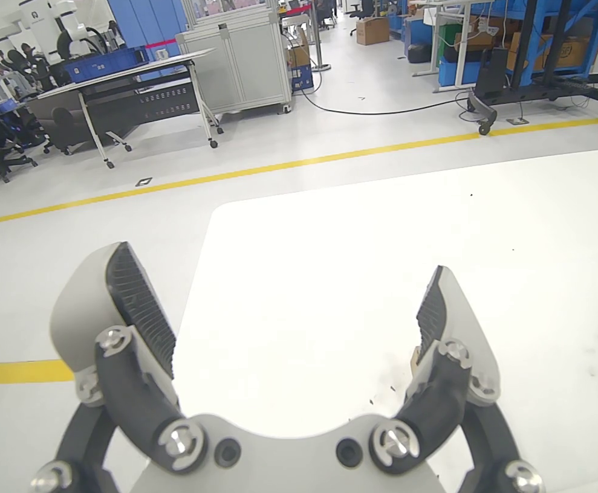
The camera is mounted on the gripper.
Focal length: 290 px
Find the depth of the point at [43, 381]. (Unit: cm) 111.8 cm.
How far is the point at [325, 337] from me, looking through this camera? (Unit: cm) Somewhere near 30.1 cm.
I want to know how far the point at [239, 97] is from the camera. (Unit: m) 3.062 m, roughly.
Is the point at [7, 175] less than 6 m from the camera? yes
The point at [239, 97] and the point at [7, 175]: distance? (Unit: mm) Approximately 2868 mm.
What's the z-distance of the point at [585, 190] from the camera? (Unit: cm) Roughly 40.0 cm.
